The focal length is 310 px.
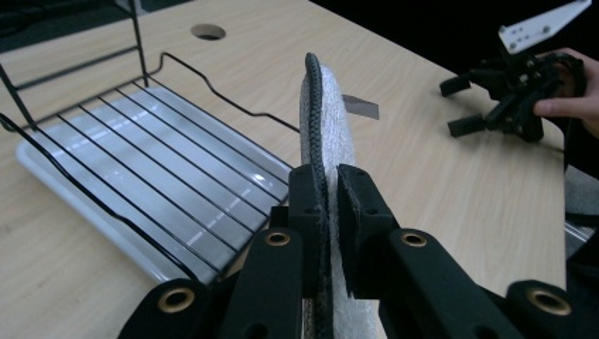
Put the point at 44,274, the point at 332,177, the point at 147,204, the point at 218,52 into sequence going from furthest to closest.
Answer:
the point at 218,52 → the point at 147,204 → the point at 44,274 → the point at 332,177

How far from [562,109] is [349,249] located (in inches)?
16.10

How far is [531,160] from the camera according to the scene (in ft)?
1.360

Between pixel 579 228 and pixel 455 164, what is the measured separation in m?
1.461

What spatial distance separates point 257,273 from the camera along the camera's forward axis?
0.060 metres

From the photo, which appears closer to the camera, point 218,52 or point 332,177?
point 332,177

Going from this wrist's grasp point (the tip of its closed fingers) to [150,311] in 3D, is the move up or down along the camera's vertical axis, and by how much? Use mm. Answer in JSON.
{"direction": "down", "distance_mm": 17}

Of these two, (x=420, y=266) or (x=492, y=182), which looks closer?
(x=420, y=266)

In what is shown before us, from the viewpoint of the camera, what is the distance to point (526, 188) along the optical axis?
0.374 meters

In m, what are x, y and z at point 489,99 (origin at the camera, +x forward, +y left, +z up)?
(0.499, -0.311, 0.115)

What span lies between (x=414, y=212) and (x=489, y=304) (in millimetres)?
274

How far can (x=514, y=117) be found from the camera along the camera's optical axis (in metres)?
0.355

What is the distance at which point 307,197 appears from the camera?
85 millimetres

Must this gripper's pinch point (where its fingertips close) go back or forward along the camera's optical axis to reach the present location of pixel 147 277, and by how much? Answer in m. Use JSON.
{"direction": "forward", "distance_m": 0.103}

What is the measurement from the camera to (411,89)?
0.466 meters

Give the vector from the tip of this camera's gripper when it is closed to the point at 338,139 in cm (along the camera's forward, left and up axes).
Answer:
(1.7, -0.7, 2.0)

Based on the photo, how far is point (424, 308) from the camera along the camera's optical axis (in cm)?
5.3

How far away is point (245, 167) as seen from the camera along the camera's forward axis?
11.41 inches

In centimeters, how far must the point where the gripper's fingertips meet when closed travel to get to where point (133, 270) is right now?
17.7

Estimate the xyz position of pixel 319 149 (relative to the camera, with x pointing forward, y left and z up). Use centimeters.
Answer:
(11.5, -0.8, 0.8)

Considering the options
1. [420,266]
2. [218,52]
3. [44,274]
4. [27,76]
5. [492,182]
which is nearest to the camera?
[420,266]

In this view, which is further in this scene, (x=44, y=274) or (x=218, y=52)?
(x=218, y=52)

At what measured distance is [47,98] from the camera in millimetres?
303

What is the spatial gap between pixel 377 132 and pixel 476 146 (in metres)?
0.144

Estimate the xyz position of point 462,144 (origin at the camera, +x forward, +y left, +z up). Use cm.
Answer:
(40.4, -21.5, 3.3)

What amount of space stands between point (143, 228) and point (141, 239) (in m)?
0.026

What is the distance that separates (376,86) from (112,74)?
0.342 metres
